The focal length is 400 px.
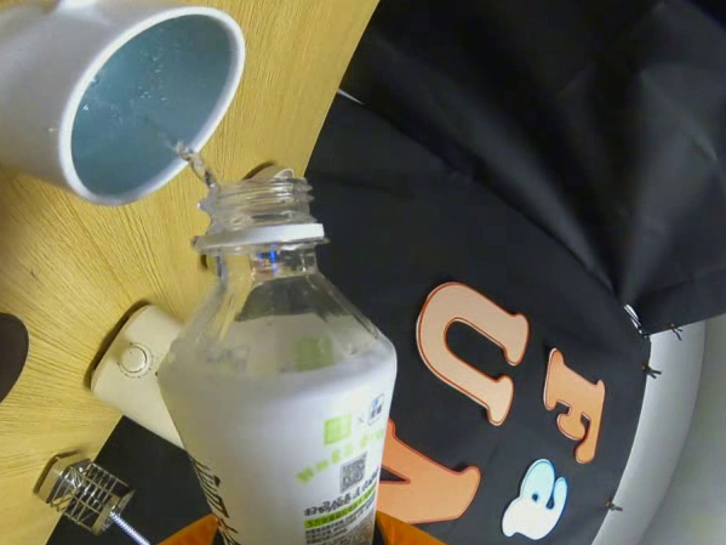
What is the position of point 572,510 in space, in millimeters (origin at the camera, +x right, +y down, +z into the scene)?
(587, 650, 748)

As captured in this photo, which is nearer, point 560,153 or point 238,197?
point 238,197

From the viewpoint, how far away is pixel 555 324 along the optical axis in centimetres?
92.1

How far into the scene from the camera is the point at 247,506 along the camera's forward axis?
7.3cm

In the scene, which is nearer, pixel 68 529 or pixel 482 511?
pixel 68 529

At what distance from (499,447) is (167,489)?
2.076ft

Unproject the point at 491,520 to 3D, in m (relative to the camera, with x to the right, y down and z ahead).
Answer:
(0.289, 0.549, 0.628)

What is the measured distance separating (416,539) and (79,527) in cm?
62.3

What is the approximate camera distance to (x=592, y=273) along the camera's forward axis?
1076 millimetres

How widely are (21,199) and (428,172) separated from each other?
0.889m

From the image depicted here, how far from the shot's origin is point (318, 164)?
2.738 feet

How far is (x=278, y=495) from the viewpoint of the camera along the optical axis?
0.071m

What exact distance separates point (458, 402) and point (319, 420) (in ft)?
2.310

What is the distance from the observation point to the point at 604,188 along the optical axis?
88.6 cm

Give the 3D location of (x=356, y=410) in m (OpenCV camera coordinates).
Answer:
(-0.001, 0.031, 0.075)

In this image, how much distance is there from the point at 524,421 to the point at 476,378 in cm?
17.8

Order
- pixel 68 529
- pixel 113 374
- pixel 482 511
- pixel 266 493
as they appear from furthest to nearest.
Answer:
pixel 482 511 > pixel 68 529 > pixel 113 374 > pixel 266 493

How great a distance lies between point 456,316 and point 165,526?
689mm

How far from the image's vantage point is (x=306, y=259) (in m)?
0.088

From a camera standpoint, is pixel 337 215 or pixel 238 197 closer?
pixel 238 197

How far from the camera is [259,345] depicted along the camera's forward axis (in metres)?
0.075

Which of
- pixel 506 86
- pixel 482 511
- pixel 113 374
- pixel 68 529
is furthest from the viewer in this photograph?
pixel 506 86

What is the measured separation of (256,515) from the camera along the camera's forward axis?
73 millimetres
